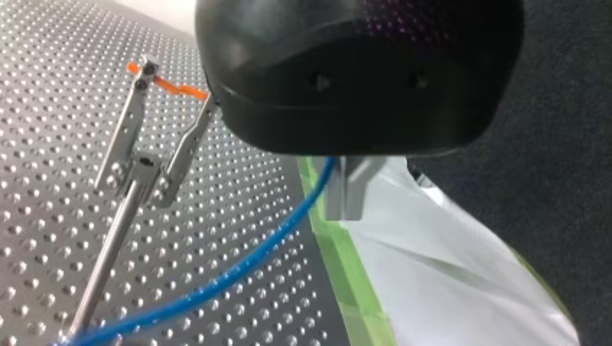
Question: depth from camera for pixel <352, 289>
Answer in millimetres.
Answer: Around 407 mm

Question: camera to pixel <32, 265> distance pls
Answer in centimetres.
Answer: Around 26.3 cm

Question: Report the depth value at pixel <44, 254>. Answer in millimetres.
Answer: Around 273 mm

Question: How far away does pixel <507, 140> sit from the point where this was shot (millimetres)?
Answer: Around 755 mm

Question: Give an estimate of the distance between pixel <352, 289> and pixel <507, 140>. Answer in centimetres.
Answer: Around 49.0 cm

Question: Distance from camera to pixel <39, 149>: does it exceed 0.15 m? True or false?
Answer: True

